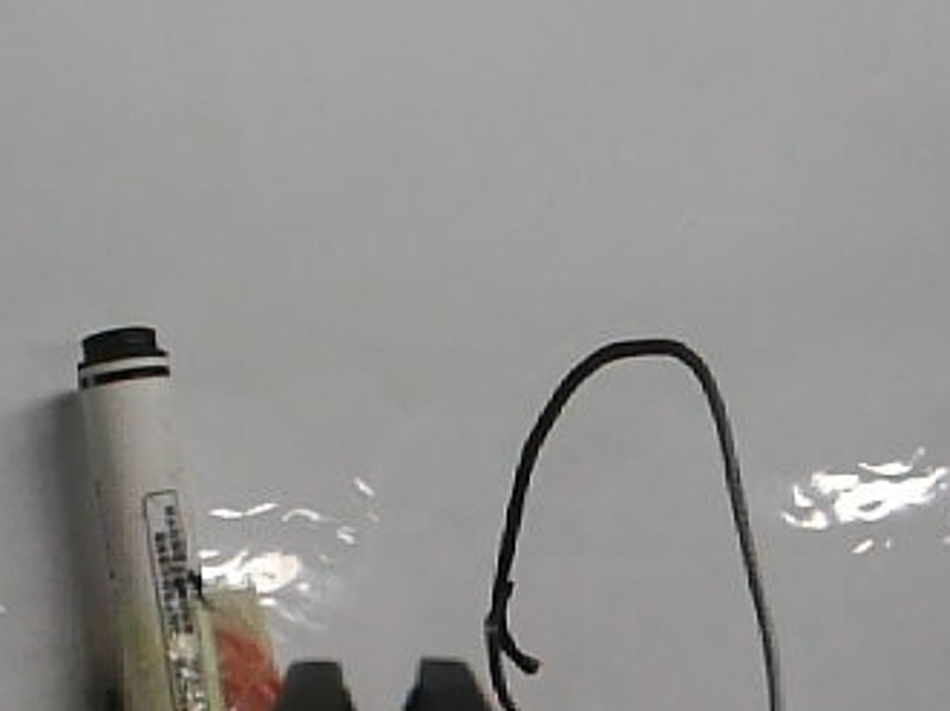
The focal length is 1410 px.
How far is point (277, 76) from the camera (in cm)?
27.2
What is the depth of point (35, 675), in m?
0.242
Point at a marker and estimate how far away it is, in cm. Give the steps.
Pixel: (162, 646)
Endpoints: (113, 601), (198, 587)
Apparent size = √((198 - 113)² + (601 - 587)²) = 86 px
True size ≈ 1.4 cm
Depth = focal length · true size / apparent size = 1410 · 1.4 / 86 = 23.0 cm
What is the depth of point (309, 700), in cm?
10.3
